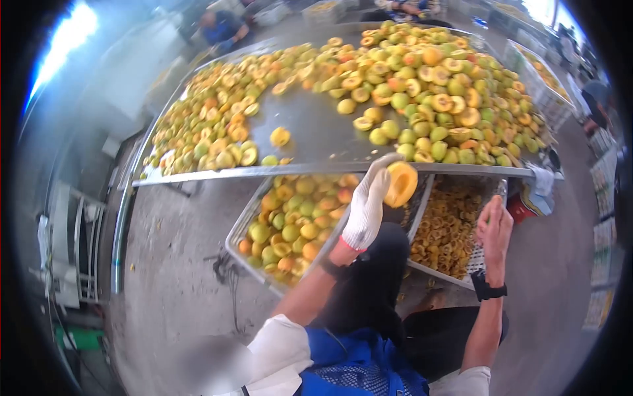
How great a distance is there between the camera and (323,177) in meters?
0.80

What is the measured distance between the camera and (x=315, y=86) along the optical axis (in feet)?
2.50

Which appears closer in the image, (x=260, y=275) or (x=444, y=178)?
(x=260, y=275)

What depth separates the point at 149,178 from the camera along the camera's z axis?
2.824 ft

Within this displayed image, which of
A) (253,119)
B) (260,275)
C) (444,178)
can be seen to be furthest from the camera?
(444,178)

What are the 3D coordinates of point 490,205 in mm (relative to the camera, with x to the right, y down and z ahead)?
(291, 10, 260)

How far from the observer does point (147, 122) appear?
5.999 ft

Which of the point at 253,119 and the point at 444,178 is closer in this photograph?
the point at 253,119

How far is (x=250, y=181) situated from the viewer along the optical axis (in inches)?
45.43

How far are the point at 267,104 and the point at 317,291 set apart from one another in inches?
31.01

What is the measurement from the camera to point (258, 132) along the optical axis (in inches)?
30.31

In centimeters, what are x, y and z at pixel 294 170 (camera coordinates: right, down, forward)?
(-9.0, -9.3, 65.3)

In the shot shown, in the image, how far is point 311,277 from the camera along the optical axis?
1.125 ft

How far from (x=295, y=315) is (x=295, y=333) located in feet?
0.12

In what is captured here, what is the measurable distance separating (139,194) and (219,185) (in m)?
1.35

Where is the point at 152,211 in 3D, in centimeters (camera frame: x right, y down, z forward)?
(-155.0, 11.1, 135.5)

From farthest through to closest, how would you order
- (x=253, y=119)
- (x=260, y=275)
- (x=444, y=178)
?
(x=444, y=178)
(x=253, y=119)
(x=260, y=275)

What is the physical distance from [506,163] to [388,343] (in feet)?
2.28

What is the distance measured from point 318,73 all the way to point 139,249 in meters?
2.06

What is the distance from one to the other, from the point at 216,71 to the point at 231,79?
1.231ft

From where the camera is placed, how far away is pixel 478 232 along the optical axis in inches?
11.70

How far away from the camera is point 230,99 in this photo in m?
0.81
